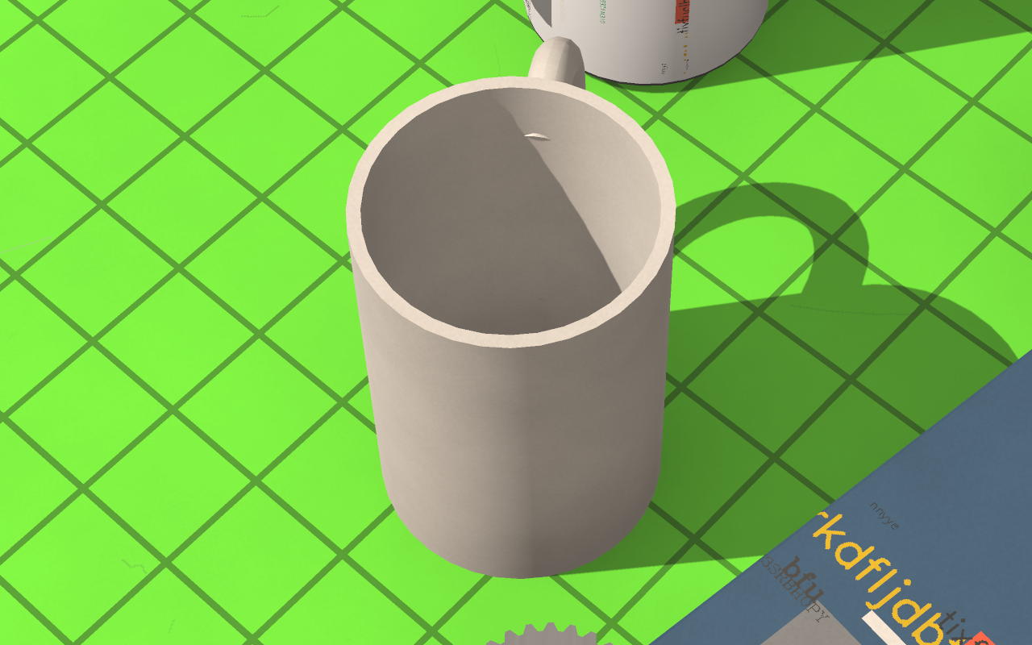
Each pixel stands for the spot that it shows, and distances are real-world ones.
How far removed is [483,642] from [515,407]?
0.08m

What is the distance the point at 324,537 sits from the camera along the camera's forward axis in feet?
1.85

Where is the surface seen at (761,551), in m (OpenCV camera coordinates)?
(0.057, 0.053, 0.560)

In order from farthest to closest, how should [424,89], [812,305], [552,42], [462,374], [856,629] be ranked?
[424,89] > [812,305] > [552,42] > [462,374] > [856,629]

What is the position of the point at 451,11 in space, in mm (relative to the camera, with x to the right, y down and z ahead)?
(-17, -84, 647)

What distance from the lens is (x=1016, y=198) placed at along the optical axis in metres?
0.61

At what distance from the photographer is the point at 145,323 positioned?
1.957 ft

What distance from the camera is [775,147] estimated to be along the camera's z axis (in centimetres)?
62.1

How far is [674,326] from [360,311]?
115 mm

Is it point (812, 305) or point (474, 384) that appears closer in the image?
point (474, 384)

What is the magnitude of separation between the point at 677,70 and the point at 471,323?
9.5 cm

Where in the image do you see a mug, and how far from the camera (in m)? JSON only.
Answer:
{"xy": [516, 256], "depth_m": 0.558}

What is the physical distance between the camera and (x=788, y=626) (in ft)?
1.48

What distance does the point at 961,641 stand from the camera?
44.9 centimetres

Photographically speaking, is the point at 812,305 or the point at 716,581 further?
the point at 812,305

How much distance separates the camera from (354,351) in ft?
1.94

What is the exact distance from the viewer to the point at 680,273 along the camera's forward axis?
601 millimetres

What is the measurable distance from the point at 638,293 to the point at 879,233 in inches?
5.79
